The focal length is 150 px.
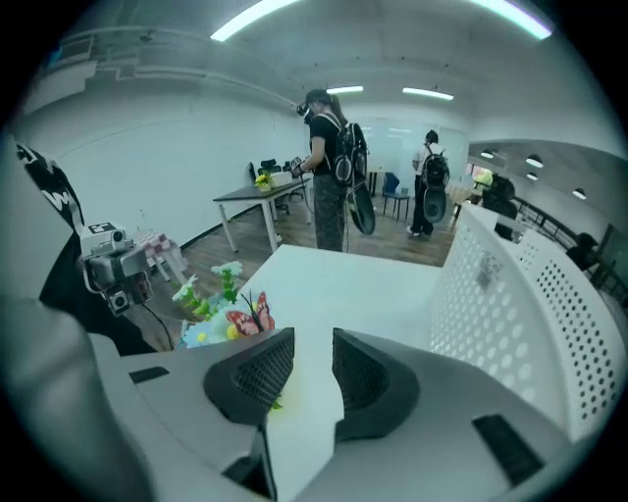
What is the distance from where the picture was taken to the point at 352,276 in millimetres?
390

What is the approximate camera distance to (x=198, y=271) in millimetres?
1683

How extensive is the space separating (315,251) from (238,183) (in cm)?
336.9

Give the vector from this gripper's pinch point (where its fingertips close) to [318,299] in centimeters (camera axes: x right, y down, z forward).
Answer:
(1.5, 5.0, 23.2)

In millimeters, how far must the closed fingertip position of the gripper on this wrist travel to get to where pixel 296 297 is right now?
247

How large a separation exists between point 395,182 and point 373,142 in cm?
228.7

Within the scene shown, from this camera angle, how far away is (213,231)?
8.666 ft

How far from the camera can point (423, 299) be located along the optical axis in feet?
1.00

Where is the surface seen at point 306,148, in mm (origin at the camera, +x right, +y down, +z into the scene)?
(-294, -3849, 4618)

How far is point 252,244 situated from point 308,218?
1078 mm

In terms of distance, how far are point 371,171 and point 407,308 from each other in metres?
4.60

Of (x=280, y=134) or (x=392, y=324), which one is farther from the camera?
(x=280, y=134)

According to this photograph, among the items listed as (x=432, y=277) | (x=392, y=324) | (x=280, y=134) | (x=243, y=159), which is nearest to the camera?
(x=392, y=324)

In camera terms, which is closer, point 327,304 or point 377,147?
point 327,304

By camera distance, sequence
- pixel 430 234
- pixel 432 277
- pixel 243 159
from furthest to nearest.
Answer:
pixel 243 159 > pixel 430 234 > pixel 432 277

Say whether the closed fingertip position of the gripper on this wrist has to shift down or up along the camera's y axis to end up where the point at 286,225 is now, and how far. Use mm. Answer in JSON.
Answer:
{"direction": "up", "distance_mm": 580}

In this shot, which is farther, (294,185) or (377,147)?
(377,147)

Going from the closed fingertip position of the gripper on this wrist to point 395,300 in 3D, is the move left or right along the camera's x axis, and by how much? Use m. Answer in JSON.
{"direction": "right", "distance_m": 0.197}

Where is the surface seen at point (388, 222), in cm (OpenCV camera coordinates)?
(137.3, -63.1, 257.1)

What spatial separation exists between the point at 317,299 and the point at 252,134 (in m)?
4.21

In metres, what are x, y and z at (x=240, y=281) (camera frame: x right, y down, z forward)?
(-0.794, 0.282, 1.481)

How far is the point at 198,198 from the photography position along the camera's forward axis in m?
2.23

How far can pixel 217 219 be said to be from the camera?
268.0 cm

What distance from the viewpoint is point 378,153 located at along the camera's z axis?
3.85 meters

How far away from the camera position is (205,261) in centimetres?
184.3

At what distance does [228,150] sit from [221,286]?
112.27 inches

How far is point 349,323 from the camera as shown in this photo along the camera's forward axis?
0.28 meters
